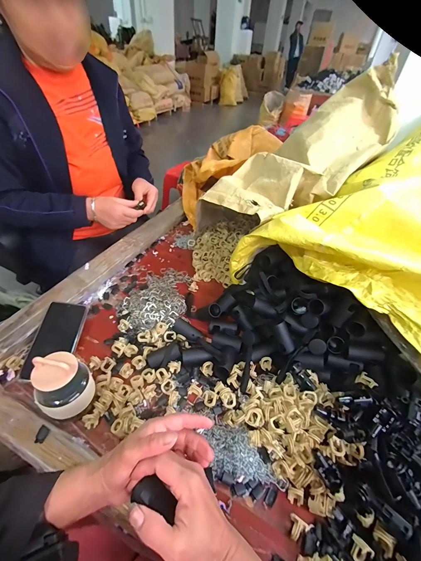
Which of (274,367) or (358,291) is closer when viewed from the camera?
(358,291)

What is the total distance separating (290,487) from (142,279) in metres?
0.524

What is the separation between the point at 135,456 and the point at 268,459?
23.7 centimetres

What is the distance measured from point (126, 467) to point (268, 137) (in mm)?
1298

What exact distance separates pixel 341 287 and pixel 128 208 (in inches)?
20.91

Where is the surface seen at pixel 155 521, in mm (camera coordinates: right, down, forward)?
(-47, 208, 222)

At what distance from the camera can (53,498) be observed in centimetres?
25.5

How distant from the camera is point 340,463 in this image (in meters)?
0.389

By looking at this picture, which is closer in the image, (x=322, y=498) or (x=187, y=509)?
(x=187, y=509)

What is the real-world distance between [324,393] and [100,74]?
89.1 cm

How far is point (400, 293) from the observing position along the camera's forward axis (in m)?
0.450

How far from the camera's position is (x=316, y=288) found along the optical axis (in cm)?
46.7

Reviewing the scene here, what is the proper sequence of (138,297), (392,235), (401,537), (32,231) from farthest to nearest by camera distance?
(32,231) > (138,297) > (392,235) > (401,537)

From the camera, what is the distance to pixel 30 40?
506 millimetres

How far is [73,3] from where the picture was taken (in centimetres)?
49.3

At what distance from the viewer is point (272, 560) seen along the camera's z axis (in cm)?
32.8

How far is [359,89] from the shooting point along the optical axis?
27.19 inches

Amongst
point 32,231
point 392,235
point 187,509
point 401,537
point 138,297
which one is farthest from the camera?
point 32,231

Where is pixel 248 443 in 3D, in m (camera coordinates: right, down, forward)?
(0.060, 0.256, 0.404)

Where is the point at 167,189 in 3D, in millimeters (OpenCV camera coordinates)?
(-291, -611, 1724)

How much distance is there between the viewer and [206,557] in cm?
22.9

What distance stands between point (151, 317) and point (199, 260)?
0.776ft

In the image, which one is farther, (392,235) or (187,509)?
(392,235)
